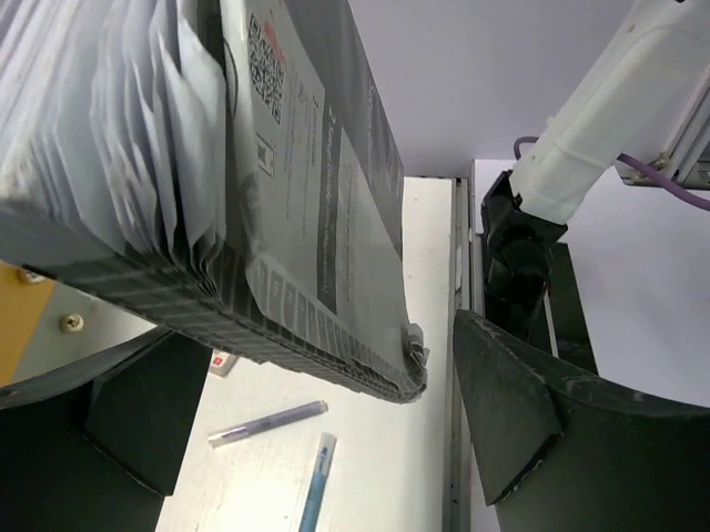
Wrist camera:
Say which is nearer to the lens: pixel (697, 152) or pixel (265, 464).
pixel (265, 464)
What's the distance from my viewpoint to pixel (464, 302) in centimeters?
52.6 centimetres
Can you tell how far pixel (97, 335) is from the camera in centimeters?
52.8 centimetres
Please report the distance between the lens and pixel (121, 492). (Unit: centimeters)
9.1 centimetres
